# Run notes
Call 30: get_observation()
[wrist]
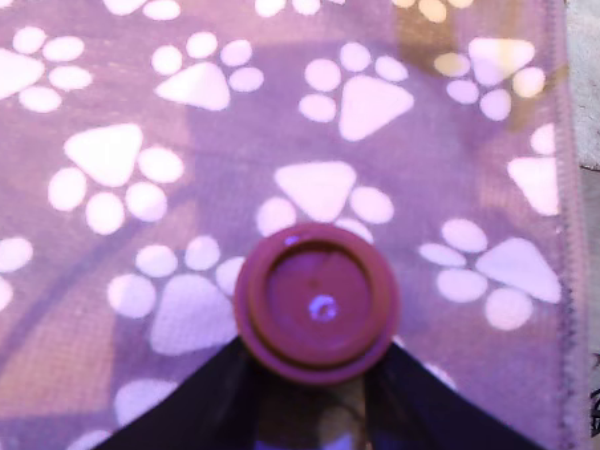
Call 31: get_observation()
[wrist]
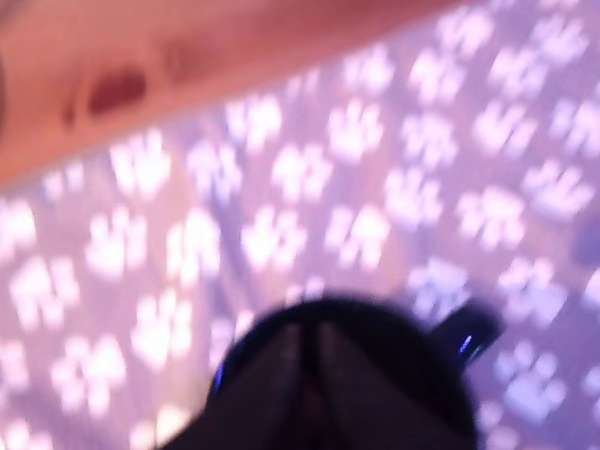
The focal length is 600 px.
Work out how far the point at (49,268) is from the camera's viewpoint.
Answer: 28.9 centimetres
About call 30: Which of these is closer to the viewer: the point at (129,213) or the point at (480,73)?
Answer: The point at (129,213)
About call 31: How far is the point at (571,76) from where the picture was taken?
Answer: 35.5 centimetres
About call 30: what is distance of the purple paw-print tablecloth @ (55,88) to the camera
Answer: 16.3 centimetres
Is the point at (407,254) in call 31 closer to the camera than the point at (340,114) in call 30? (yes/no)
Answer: No
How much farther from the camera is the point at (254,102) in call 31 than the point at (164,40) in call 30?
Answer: 16.1 centimetres
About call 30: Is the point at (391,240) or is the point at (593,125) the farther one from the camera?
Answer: The point at (593,125)
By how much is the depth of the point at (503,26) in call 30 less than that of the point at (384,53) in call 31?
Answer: 17.0 centimetres
